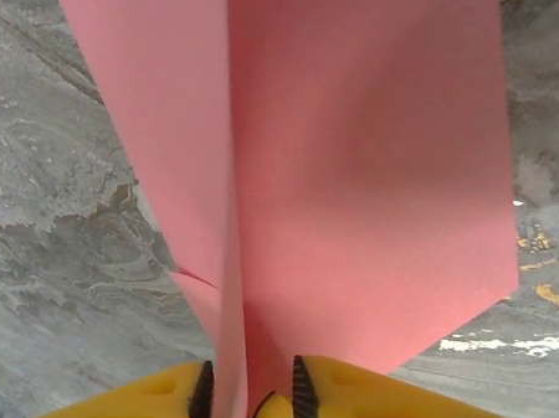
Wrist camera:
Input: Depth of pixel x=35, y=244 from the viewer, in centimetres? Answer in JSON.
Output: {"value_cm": 21.9}
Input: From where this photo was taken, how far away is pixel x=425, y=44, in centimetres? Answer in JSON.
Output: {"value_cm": 8.0}
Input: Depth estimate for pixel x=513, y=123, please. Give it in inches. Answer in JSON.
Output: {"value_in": 3.3}
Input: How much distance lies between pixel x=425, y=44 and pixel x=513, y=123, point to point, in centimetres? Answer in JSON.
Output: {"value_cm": 2.1}
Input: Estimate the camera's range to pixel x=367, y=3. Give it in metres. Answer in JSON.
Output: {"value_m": 0.080}
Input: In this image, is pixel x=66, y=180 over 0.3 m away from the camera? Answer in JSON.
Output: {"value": false}
